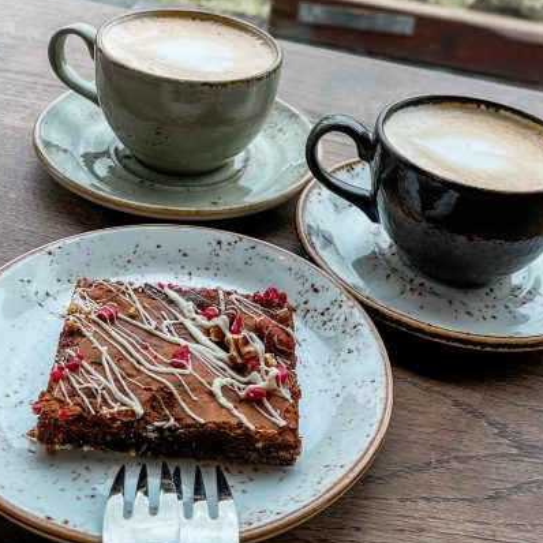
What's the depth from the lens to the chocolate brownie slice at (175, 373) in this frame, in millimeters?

499

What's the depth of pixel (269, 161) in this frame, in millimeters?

697

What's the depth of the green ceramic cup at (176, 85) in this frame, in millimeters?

617

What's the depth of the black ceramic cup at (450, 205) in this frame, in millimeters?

550

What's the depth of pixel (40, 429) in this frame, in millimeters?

469

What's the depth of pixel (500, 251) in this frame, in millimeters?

561

